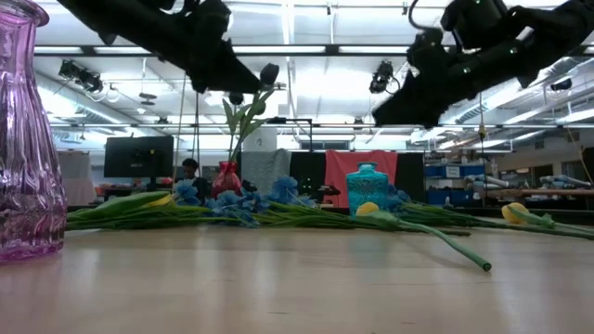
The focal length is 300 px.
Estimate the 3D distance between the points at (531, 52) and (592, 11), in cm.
7.4
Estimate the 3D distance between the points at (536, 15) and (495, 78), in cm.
8.3
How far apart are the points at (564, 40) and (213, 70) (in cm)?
44.4
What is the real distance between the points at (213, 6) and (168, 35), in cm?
7.6
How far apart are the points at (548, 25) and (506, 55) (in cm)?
5.5
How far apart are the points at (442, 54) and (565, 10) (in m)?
0.15
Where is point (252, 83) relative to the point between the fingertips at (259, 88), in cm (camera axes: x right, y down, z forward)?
-0.6, -0.1, -2.6
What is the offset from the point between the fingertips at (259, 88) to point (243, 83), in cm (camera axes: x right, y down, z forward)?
-1.8, 0.1, -3.4
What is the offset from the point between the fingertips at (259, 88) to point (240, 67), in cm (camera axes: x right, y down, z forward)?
-2.1, -2.0, -3.9
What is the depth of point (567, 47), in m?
0.38
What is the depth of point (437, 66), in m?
0.36
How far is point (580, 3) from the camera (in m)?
0.39
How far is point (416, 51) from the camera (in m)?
0.37
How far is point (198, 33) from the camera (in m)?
0.35
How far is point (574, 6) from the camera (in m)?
0.38
